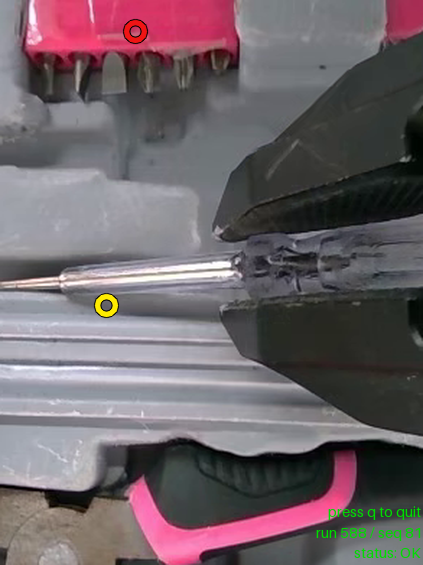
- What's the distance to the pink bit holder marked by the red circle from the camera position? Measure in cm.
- ~12.1 cm.
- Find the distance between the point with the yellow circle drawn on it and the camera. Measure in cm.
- ~11.3 cm.
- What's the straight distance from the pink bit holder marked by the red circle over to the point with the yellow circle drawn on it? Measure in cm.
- ~5.8 cm.
